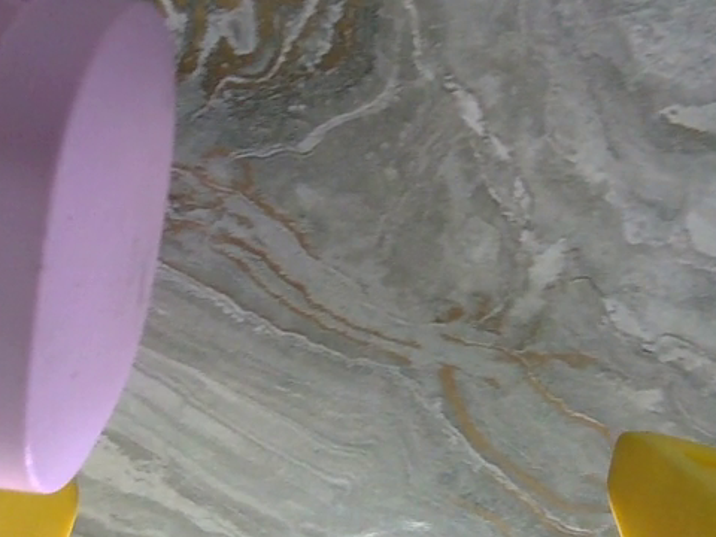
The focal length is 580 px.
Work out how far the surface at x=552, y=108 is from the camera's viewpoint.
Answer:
0.100 m
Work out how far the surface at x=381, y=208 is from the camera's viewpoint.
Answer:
0.104 m
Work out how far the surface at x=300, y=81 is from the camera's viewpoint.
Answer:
0.097 m
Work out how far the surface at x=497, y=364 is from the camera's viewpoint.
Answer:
0.114 m
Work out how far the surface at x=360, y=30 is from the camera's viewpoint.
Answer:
0.095 m
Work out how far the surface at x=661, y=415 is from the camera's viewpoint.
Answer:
0.120 m
